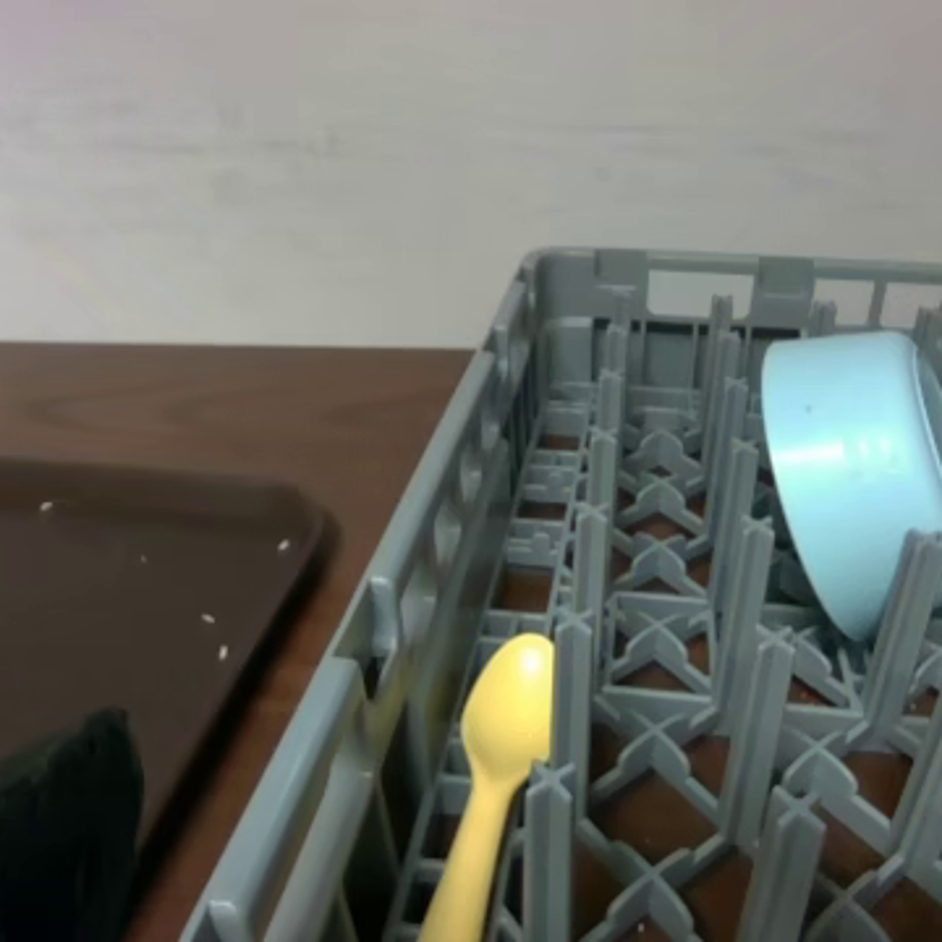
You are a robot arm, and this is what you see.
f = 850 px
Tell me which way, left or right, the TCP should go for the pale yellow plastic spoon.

Left

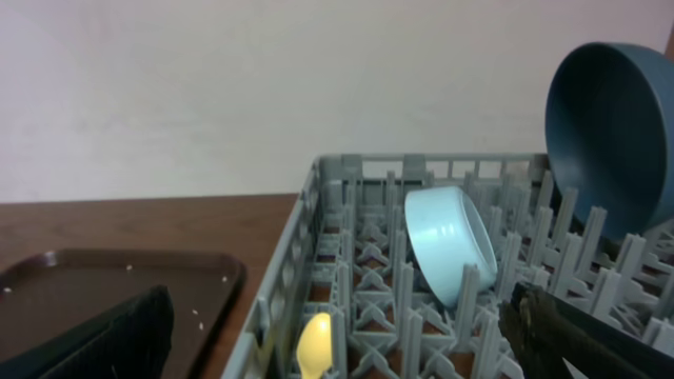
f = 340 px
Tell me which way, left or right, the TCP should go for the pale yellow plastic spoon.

Left

